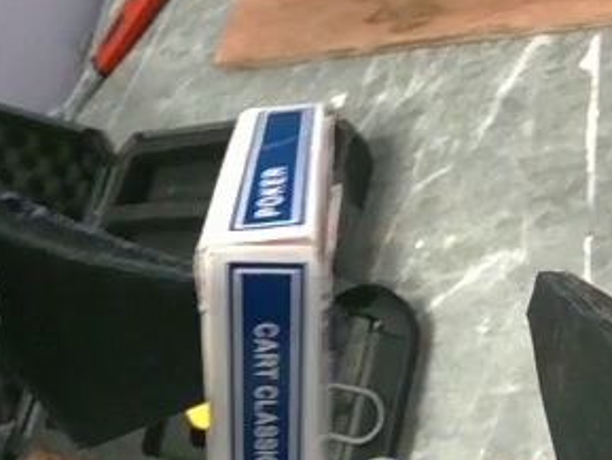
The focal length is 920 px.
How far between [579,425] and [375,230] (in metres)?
0.417

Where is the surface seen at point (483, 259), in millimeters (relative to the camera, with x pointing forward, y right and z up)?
(485, 93, -15)

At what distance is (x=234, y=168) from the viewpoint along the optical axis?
16.5cm

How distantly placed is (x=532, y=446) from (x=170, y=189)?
0.319 metres

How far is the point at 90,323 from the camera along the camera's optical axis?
8.60 inches

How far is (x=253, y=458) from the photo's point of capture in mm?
157

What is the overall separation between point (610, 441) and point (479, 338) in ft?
1.179

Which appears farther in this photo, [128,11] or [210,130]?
[128,11]

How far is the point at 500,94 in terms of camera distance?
518 mm

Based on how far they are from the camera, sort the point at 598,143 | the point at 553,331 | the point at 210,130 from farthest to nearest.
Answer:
the point at 210,130 → the point at 598,143 → the point at 553,331

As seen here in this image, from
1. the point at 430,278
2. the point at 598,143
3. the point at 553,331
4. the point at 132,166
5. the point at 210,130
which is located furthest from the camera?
the point at 132,166

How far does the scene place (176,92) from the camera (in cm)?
74.3

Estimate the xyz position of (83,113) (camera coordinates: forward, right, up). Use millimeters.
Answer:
(833, -204, 107)

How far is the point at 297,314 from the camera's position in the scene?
14.4cm

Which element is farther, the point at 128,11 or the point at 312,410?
the point at 128,11

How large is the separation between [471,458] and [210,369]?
0.325m

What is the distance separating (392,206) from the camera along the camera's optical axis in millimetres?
542

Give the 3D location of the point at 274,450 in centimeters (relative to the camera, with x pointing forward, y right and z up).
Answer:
(15.6, -0.5, -3.6)

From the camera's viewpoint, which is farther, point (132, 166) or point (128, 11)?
point (128, 11)

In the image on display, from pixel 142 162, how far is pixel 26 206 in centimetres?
44.1

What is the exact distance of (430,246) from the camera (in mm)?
512

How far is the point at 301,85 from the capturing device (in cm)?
63.9

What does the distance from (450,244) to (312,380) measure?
363 millimetres
